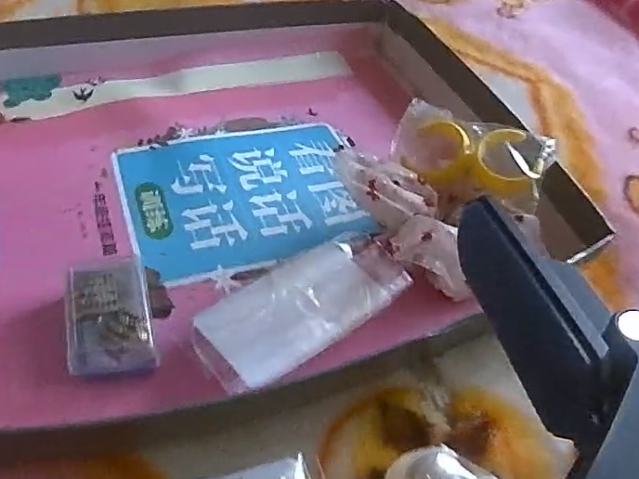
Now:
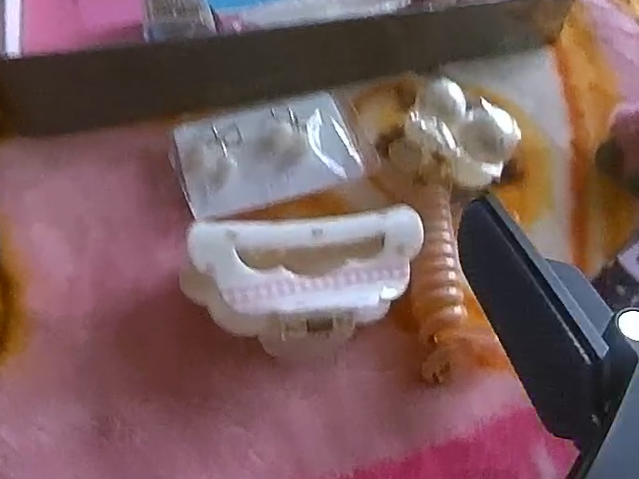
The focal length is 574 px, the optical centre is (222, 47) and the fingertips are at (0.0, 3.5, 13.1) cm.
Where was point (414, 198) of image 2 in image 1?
out of view
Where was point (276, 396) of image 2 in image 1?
out of view
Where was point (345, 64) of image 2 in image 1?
[320, 387]
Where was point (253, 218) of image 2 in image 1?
out of view
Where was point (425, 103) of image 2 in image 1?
out of view
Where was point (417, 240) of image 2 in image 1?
out of view
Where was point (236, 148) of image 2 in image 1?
out of view
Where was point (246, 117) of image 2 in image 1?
out of view
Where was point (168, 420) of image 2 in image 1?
out of view
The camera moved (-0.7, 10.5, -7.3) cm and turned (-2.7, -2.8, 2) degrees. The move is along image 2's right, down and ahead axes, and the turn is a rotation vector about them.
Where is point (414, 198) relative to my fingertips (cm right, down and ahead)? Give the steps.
In image 1: out of view, so can't triangulate
Depth by eye ~ 19.7 cm
Right of the camera ~ 7.1 cm
Down from the camera ~ 5.5 cm
Offset = (right, down, depth) - fingertips = (7.1, 5.5, 19.7) - (0.0, 3.5, 13.1) = (7.1, 2.0, 6.6) cm
Between the fingers? no
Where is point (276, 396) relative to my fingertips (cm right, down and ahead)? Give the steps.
In image 1: out of view, so can't triangulate
Depth by eye ~ 14.6 cm
Right of the camera ~ 1.6 cm
Down from the camera ~ 10.3 cm
Offset = (right, down, depth) - fingertips = (1.6, 10.3, 14.6) - (0.0, 3.5, 13.1) = (1.6, 6.8, 1.5) cm
Between the fingers? no
